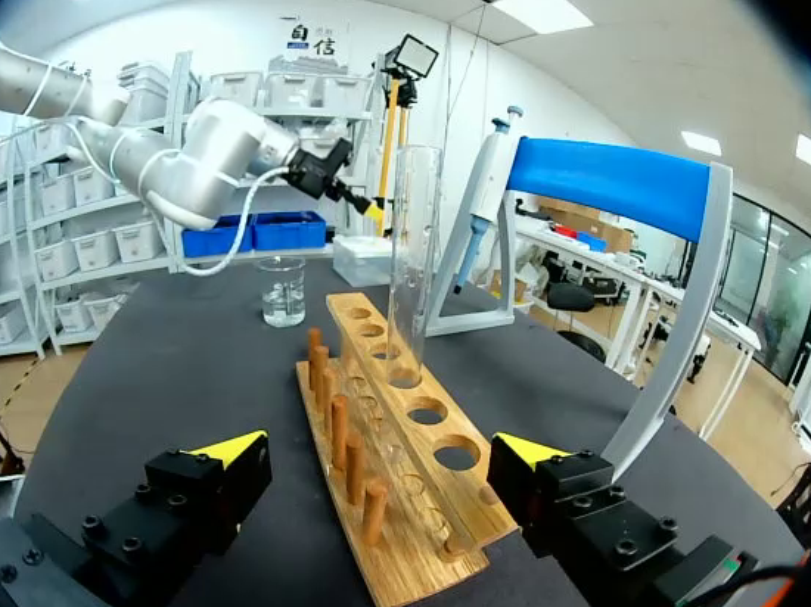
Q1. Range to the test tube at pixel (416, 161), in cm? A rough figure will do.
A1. The test tube at pixel (416, 161) sits about 12 cm away.

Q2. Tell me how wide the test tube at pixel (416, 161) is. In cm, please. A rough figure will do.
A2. About 2 cm.

